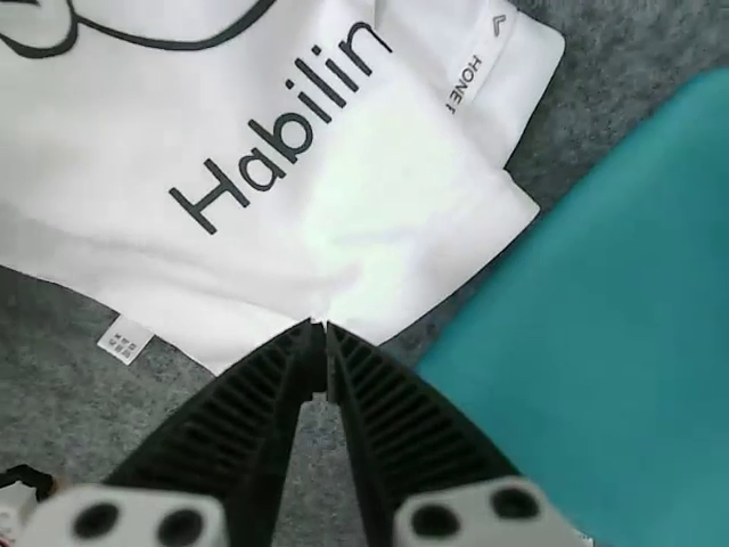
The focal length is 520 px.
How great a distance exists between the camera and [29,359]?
0.738 feet

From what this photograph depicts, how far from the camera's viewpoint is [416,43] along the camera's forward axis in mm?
165

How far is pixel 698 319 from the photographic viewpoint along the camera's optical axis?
0.166m

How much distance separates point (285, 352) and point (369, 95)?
0.094 metres

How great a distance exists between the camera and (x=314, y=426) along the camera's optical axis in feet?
0.773

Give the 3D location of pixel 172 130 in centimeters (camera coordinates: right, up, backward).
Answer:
(-6.3, 4.7, -17.7)

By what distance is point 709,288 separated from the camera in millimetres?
162

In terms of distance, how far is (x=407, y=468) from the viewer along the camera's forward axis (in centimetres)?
8.6

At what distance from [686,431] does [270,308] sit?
0.513 feet

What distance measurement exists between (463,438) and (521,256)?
0.295 ft

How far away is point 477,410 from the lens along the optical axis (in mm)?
182

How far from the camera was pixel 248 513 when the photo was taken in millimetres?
83

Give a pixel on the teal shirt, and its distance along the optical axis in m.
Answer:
(616, 342), 0.171 m

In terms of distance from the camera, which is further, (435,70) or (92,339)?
(92,339)

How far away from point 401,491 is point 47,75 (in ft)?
0.556

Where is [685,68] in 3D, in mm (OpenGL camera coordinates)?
(105, 64, -167)

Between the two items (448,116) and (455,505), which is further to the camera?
(448,116)

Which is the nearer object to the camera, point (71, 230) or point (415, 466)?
point (415, 466)
